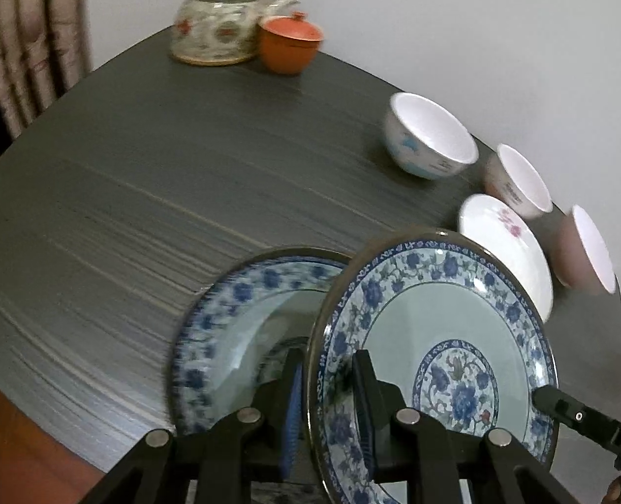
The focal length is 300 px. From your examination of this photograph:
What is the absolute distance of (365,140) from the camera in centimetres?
35.9

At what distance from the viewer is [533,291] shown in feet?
1.03

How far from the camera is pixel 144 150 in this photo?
0.854 feet

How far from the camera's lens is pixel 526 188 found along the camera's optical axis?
0.39m

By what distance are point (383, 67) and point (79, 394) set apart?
0.59 metres

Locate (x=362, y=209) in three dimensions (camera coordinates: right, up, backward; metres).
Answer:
(0.052, 0.043, -0.302)

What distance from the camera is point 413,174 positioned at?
35.8 cm

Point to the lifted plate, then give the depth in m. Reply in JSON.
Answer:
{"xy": [436, 330], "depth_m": 0.158}

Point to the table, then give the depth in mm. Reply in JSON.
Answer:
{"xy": [145, 192], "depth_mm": 240}

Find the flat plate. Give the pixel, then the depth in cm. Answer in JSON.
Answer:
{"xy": [229, 325], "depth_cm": 20.0}

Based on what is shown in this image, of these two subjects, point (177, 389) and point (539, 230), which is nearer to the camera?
point (177, 389)

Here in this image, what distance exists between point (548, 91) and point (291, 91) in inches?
17.46

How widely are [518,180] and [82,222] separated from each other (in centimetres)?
57.7

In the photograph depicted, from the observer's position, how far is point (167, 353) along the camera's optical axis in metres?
0.19

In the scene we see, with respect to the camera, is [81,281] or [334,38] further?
[334,38]

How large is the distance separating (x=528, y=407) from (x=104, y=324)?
1.014 feet

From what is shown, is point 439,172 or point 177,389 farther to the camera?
point 439,172

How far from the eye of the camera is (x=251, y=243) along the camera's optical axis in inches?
9.80

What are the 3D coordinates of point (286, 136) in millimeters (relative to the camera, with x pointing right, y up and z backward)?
(-27, 129, -321)

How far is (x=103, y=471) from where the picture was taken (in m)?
0.13
